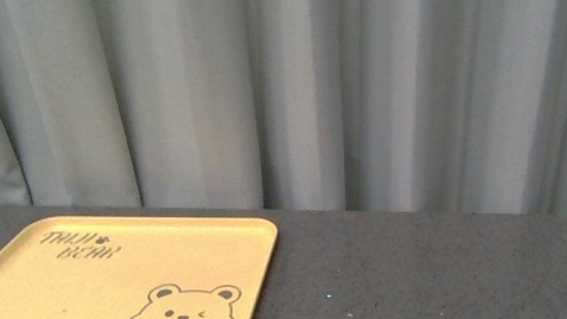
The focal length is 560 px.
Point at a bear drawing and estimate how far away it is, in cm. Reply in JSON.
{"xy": [201, 314], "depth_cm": 54.4}
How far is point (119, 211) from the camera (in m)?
0.734
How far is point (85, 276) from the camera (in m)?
0.605
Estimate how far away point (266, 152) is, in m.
0.725
